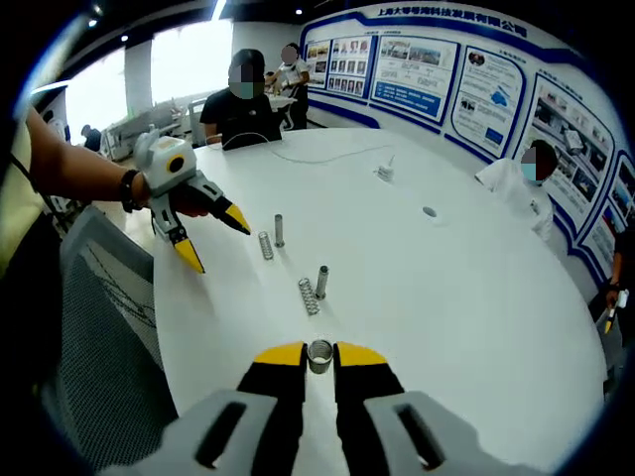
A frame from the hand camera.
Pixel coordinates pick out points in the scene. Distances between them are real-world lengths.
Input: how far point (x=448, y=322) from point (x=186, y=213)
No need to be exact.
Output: About 17 inches, straight-line.
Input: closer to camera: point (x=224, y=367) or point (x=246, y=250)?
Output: That would be point (x=224, y=367).
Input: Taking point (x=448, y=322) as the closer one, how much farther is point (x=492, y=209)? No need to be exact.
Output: Point (x=492, y=209) is farther by 12 inches.
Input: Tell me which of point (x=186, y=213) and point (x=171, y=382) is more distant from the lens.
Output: Point (x=186, y=213), I'd say.
